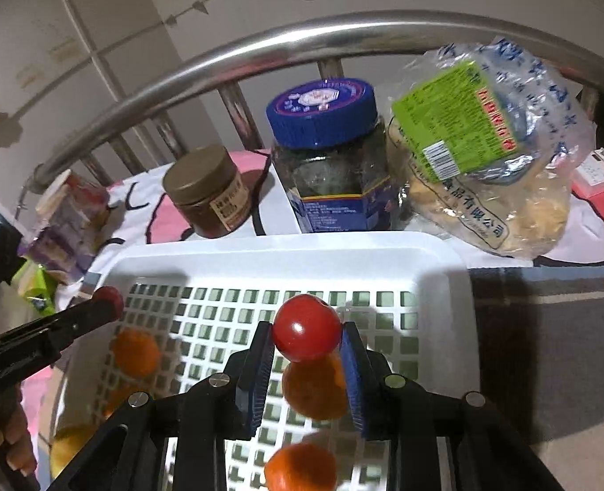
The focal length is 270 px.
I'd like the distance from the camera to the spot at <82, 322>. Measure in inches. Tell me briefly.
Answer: About 5 in.
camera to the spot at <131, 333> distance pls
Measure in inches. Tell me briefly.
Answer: 6 in, roughly.
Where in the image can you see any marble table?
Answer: This photo doesn't show any marble table.
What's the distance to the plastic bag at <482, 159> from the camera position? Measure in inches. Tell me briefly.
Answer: Estimated at 5 in.
